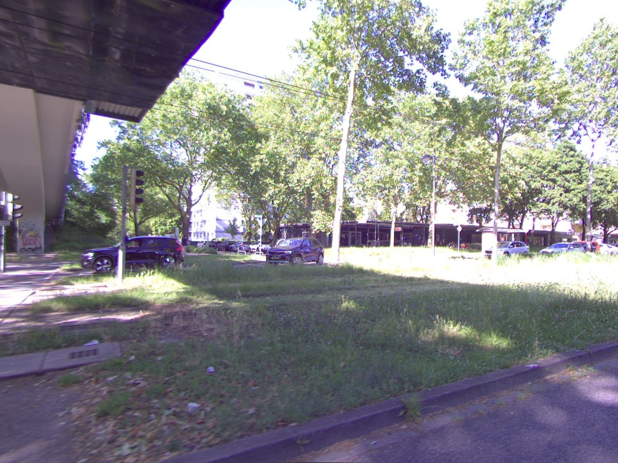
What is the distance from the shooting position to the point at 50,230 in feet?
126

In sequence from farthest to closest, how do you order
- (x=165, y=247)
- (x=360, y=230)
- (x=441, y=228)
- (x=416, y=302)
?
(x=360, y=230)
(x=441, y=228)
(x=165, y=247)
(x=416, y=302)

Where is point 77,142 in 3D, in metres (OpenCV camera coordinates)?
(-11.04, -4.11, 18.75)

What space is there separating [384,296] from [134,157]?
133ft

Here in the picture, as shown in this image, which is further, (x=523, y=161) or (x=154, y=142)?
(x=523, y=161)

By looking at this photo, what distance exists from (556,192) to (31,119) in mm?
55288

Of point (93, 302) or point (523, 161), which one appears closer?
point (93, 302)

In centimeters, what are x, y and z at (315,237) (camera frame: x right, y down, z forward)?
(109, 92, 5949)

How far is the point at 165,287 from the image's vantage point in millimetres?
9434

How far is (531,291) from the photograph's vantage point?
794cm

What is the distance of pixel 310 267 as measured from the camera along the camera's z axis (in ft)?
47.2

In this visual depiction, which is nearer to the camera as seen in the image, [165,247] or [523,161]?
[165,247]

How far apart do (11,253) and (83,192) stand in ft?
50.1

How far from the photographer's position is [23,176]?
2158 cm

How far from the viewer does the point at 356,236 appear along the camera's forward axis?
66.0 meters

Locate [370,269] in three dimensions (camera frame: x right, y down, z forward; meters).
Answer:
(2.50, 1.46, 15.20)

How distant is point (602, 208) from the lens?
52798mm

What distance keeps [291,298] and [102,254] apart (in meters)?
12.4

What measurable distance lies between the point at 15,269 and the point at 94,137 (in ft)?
106

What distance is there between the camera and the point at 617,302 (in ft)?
22.8

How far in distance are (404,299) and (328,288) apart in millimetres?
2772

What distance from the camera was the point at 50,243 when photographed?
3585cm

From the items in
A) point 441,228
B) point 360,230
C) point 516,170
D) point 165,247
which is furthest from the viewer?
point 360,230
